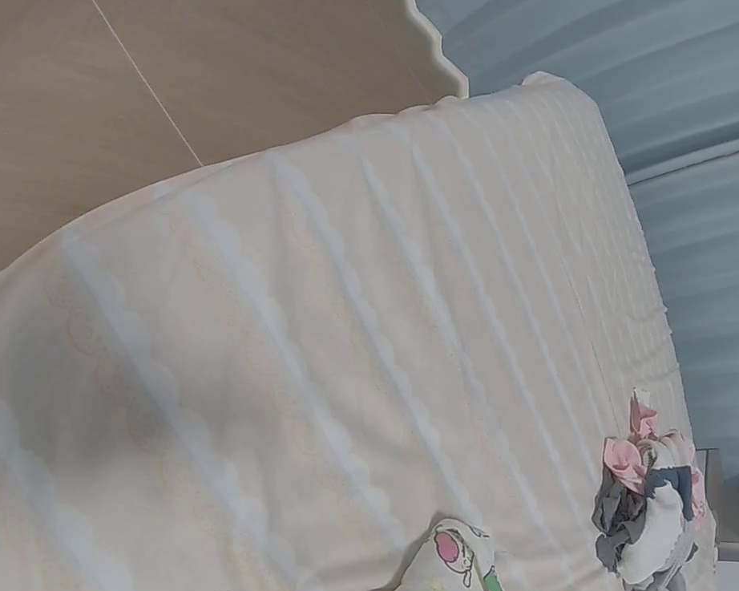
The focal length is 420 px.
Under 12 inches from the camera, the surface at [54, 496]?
Yes
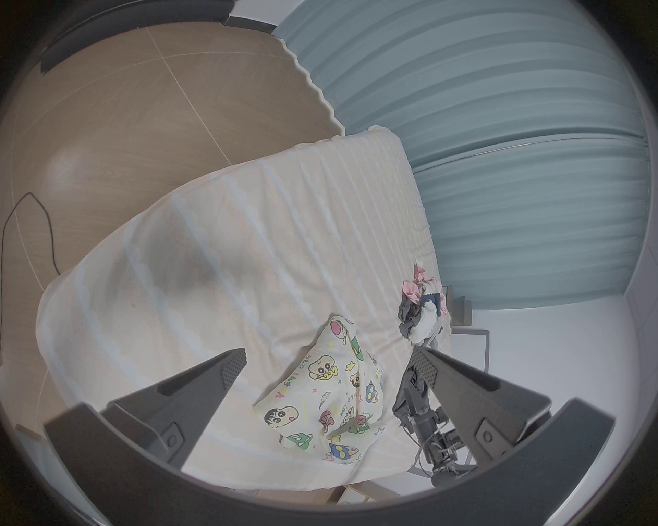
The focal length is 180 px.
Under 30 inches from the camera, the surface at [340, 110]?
No
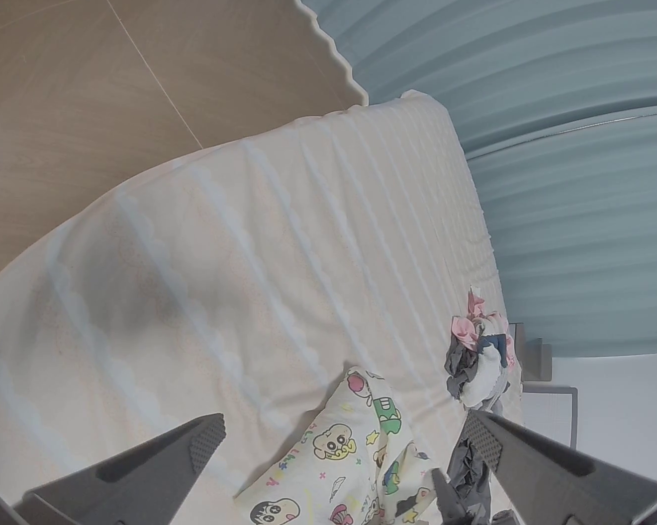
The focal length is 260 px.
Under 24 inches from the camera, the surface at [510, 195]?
No
